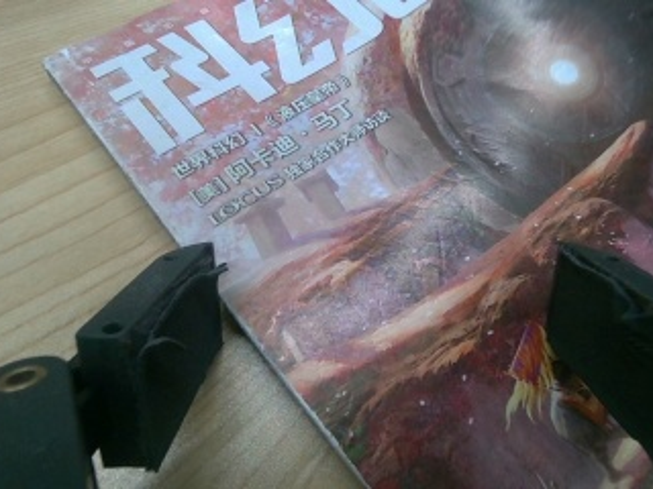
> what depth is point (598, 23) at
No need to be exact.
15 centimeters
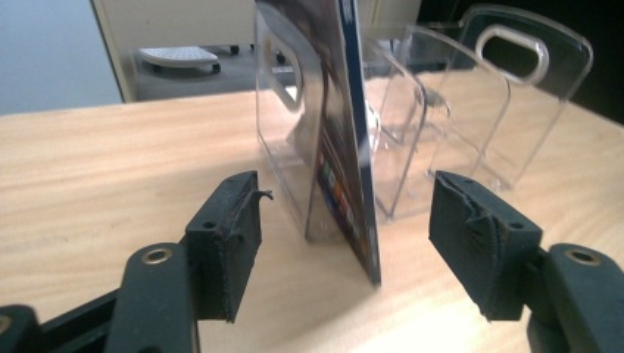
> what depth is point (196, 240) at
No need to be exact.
7 centimeters
